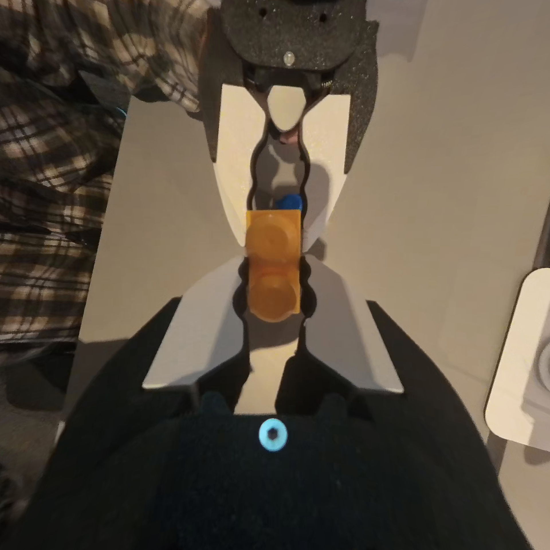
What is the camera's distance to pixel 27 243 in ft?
0.98

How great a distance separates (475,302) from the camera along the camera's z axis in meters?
0.30

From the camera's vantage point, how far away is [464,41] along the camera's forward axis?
0.30 m

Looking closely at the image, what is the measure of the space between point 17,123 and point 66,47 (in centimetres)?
10.3

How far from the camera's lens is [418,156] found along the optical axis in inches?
12.03

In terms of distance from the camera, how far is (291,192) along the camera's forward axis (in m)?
0.32

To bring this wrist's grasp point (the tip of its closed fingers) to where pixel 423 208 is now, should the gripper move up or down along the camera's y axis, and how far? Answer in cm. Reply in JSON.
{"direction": "up", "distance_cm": 7.9}

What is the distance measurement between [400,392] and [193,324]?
6.6 cm

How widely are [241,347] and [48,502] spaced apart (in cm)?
4.8

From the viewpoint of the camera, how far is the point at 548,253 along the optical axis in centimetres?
29.8

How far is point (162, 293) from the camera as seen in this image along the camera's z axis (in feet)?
1.07

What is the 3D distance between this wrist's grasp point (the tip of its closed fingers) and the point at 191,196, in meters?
0.24

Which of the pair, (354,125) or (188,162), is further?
(188,162)

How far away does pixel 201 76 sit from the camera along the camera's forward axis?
0.420 feet

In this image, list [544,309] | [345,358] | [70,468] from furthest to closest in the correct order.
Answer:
[544,309]
[345,358]
[70,468]

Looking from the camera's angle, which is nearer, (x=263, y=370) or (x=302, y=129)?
(x=302, y=129)

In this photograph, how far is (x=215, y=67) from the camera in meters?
0.13

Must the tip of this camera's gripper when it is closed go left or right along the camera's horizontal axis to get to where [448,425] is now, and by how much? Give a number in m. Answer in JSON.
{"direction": "right", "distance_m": 0.041}

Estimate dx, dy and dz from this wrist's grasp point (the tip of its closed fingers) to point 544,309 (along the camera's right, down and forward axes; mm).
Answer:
(344, 53, 152)

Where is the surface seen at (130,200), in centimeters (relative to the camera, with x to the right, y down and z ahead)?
(-20.5, -10.5, 32.6)

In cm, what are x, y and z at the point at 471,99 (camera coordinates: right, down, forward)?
(25.7, -22.8, 30.1)

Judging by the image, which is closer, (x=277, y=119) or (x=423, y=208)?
(x=277, y=119)

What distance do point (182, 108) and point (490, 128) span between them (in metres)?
0.41

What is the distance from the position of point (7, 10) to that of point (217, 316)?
380 millimetres

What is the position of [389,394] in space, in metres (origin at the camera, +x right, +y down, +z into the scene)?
(0.030, 0.032, 0.061)

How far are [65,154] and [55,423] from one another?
1.21 meters

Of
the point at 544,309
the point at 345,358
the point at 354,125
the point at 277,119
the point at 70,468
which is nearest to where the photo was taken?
the point at 70,468
